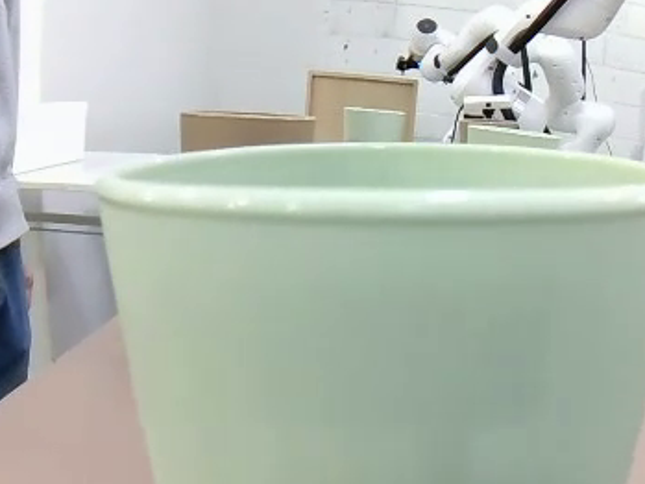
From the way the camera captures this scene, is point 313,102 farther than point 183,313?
Yes

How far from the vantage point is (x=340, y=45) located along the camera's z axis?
3577 mm

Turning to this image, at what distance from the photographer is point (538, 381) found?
0.199 ft

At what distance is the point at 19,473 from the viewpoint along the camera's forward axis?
28.1 centimetres

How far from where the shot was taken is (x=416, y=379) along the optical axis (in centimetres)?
5.9

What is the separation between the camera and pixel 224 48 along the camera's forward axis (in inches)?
142.22

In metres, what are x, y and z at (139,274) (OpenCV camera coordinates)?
(-0.019, 0.003, 0.068)

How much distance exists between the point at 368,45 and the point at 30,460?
350.4 centimetres

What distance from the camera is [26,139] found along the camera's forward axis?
1.34 metres

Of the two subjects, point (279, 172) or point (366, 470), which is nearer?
point (366, 470)

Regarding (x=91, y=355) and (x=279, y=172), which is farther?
(x=91, y=355)

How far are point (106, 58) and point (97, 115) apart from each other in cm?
22.3

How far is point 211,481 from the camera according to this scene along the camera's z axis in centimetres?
7.0

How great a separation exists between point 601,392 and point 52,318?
89.39 inches

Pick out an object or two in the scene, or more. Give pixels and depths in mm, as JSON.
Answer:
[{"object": "mint cup", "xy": [394, 422], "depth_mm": 61}]

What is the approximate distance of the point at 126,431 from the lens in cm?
33.2

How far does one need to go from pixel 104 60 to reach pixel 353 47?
5.359 feet

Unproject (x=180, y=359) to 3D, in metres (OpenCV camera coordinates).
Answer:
(-0.015, 0.012, 0.067)
